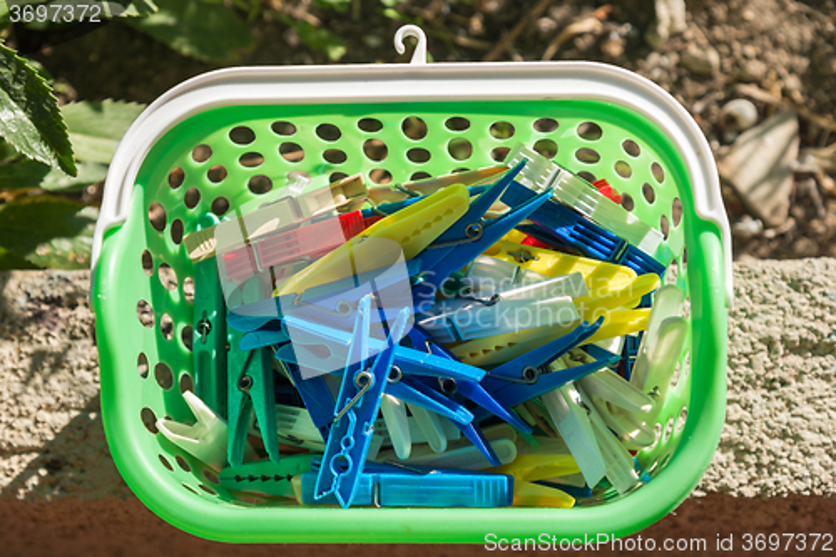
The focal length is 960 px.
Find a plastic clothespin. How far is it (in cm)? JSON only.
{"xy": [417, 487], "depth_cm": 33.3}
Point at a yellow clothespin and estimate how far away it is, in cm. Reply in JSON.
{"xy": [387, 240], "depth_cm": 34.8}
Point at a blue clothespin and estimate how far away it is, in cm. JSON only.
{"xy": [356, 408], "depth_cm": 32.8}
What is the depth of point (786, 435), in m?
0.385
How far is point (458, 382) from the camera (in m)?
0.343
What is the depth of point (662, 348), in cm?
34.2
